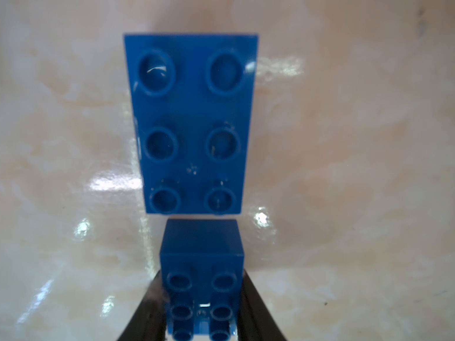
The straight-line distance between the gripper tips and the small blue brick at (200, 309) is 0.6 inches.
